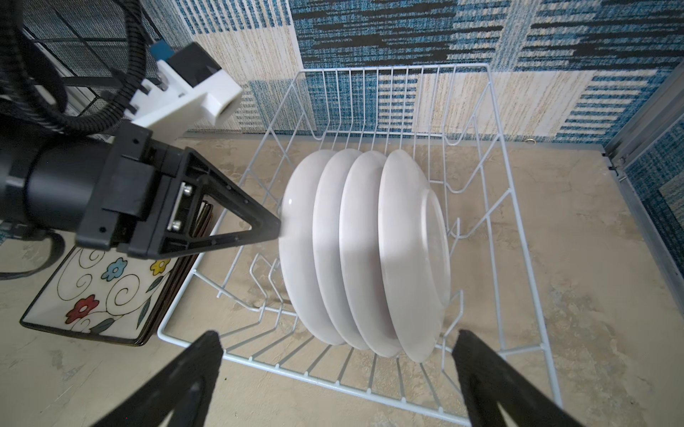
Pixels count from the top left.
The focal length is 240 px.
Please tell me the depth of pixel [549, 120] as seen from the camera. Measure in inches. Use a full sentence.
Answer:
Looking through the camera, pixel [549, 120] is about 16.9in away.
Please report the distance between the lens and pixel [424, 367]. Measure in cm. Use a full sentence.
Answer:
From the viewpoint of this photo, pixel [424, 367] is 28.4cm away.
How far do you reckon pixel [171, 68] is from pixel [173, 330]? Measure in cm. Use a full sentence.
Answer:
In the real scene, pixel [171, 68] and pixel [173, 330] are separated by 33.6cm, point to point.
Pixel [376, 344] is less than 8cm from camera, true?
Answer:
no
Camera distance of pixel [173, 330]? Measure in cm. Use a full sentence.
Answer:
The z-distance from the camera to pixel [173, 330] is 35.2cm.
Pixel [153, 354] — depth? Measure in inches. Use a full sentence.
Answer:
Pixel [153, 354] sits 13.3in from the camera.
